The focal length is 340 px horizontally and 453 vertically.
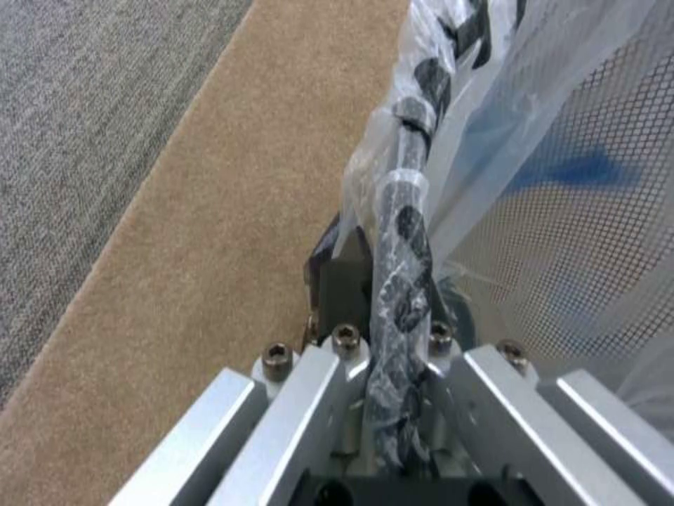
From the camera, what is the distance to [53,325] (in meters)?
0.369

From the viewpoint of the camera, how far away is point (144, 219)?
417mm

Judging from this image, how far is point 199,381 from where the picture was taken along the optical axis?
38.2 cm

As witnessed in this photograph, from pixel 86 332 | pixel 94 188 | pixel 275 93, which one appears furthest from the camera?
pixel 275 93

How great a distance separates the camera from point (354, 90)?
548 mm

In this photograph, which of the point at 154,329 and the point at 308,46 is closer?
the point at 154,329

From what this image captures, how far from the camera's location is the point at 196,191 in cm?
44.3

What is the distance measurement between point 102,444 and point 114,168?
247mm

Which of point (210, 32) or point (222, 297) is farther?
point (210, 32)

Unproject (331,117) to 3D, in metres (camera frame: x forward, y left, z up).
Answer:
(0.524, 0.009, 0.159)

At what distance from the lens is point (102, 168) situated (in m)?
0.428

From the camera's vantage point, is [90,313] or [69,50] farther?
[69,50]

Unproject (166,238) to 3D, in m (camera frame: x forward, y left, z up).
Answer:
(0.417, 0.210, 0.017)

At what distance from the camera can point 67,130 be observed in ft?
1.414

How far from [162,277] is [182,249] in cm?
3.4

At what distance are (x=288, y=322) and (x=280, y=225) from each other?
10.0cm

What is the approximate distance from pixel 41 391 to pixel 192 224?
198 millimetres

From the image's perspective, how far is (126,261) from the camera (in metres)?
0.399

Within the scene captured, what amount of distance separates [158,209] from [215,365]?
16.5 cm

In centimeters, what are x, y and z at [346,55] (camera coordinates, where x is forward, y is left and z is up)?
(56.5, -1.5, 24.9)

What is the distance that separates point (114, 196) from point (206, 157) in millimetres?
116

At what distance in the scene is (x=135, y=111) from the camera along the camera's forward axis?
0.459 metres

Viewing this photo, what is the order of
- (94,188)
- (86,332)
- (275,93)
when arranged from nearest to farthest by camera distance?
1. (86,332)
2. (94,188)
3. (275,93)
